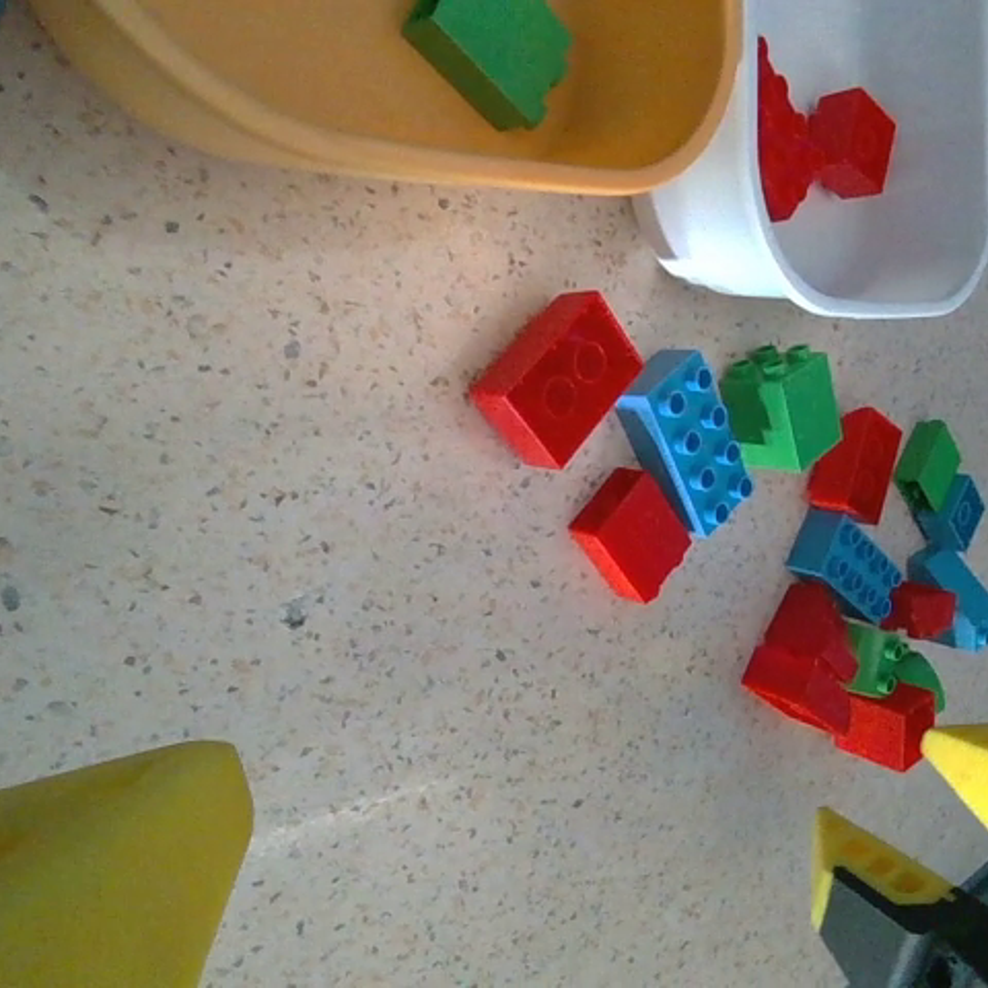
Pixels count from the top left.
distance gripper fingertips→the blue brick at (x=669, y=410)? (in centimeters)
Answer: ~19.1 centimetres
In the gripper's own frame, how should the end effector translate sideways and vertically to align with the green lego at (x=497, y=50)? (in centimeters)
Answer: left by 3.7 centimetres, then up by 8.2 centimetres
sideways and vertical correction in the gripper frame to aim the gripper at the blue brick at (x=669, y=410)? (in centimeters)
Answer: right by 1.3 centimetres, then down by 2.6 centimetres
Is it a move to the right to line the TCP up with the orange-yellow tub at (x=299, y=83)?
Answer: no
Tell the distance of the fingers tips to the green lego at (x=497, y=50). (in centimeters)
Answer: ~20.2 centimetres
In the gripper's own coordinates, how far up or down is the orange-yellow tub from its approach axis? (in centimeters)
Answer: up by 7.4 centimetres
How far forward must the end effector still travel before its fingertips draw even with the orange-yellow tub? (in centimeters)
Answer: ~15.2 centimetres
